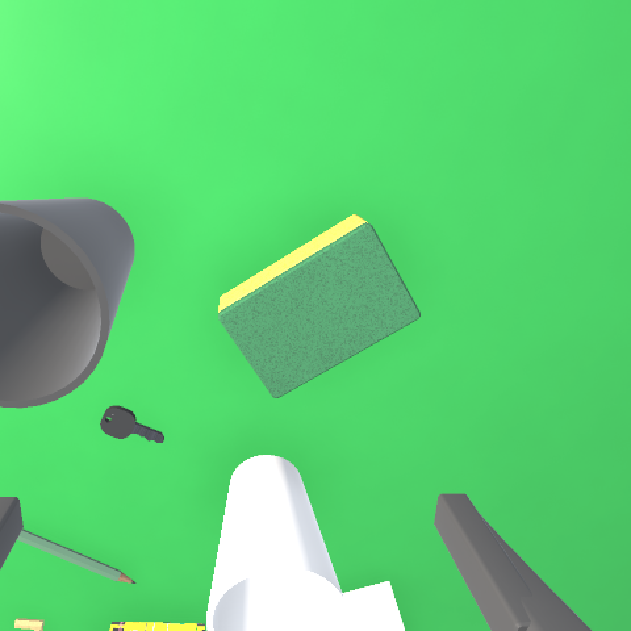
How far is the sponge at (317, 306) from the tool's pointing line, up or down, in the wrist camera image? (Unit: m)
Up: 0.009 metres
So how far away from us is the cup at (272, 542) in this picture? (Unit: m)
Around 0.252 metres
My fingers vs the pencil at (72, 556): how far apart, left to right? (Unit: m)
Left: 0.109 metres
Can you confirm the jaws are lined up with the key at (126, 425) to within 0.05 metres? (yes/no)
No
